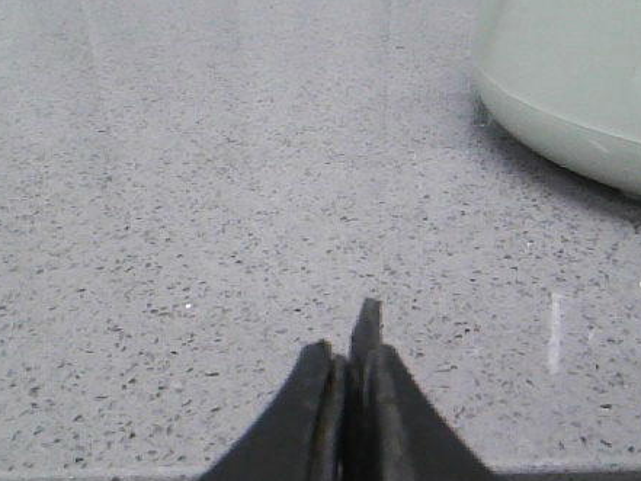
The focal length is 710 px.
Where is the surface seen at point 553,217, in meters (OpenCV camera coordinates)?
(0.096, -0.010, 0.289)

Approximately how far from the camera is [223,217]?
294 millimetres

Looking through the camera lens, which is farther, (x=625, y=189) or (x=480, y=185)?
(x=480, y=185)

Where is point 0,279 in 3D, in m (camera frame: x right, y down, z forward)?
(-0.111, 0.014, 0.257)

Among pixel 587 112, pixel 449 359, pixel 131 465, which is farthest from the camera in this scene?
pixel 587 112

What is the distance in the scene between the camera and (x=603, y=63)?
263 millimetres

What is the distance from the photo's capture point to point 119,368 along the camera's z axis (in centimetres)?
21.4

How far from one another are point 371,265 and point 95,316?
0.096 meters

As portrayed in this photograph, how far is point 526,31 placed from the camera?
291 millimetres

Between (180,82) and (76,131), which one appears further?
(180,82)

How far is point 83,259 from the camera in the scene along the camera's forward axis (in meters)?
0.267

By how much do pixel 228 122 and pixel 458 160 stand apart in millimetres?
126

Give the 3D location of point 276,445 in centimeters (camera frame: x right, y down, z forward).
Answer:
(-0.5, 2.4, 8.6)

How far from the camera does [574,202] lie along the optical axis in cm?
29.9

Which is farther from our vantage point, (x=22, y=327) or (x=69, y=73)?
(x=69, y=73)

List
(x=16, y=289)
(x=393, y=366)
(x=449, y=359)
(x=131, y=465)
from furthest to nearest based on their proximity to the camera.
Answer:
(x=16, y=289)
(x=449, y=359)
(x=131, y=465)
(x=393, y=366)

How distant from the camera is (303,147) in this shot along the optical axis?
1.161ft

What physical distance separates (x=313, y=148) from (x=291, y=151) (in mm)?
11

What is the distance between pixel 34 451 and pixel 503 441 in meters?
0.121

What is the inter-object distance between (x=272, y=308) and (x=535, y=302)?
8.9 centimetres

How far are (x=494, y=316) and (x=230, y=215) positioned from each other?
0.388 feet

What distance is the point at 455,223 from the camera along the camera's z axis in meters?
0.286

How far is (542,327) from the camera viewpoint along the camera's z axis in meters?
0.226
